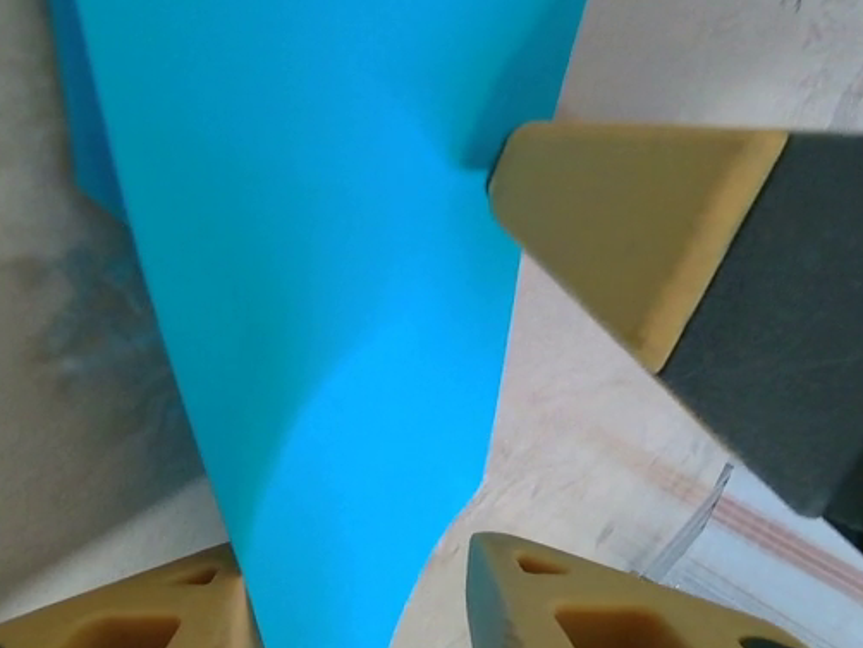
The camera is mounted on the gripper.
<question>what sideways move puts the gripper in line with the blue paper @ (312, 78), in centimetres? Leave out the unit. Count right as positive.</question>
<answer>-0.7</answer>
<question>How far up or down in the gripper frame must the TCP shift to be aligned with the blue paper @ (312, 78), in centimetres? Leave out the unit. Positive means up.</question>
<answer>+6.2</answer>
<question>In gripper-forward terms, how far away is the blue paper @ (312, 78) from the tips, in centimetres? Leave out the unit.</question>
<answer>2.2</answer>
